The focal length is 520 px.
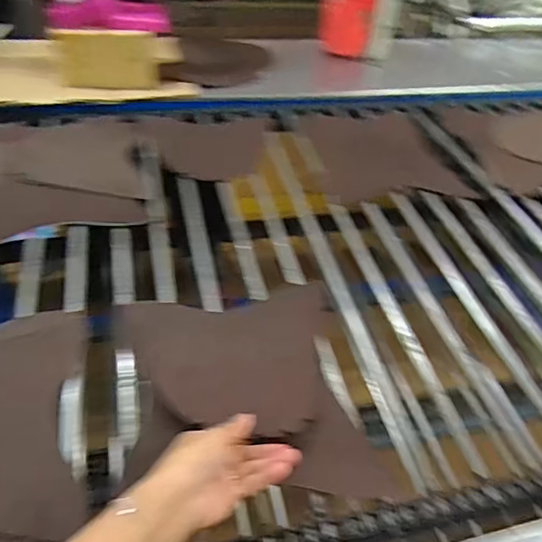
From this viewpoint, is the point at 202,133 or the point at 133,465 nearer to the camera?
the point at 133,465

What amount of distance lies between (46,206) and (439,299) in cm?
59.1

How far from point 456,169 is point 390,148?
0.123m

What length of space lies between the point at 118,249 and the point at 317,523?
44.2cm

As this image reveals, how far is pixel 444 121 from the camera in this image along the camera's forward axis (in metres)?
1.131

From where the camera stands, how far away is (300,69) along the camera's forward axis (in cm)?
129.6

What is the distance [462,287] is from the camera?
2.406ft

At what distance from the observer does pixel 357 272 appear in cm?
74.6

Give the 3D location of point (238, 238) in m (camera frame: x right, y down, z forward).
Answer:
(-0.047, -0.047, 0.766)

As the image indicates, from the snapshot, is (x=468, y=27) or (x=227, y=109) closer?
(x=227, y=109)

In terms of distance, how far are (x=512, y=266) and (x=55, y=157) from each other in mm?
757

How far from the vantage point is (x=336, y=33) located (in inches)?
49.71

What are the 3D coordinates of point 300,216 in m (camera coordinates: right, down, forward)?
(0.047, -0.086, 0.825)

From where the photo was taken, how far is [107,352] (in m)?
0.605

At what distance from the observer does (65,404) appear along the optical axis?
1.803 feet

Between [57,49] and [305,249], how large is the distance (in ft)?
2.104

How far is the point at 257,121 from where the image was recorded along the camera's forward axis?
40.53 inches

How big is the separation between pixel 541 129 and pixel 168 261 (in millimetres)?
835

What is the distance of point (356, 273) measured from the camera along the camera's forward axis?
0.742 metres

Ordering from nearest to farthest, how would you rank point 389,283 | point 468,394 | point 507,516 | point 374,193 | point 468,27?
1. point 507,516
2. point 468,394
3. point 389,283
4. point 374,193
5. point 468,27

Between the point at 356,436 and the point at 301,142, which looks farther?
the point at 301,142

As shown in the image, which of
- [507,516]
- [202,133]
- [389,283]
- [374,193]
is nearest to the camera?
[507,516]

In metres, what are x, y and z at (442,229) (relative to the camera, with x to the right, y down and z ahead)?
(0.269, -0.065, 0.821)
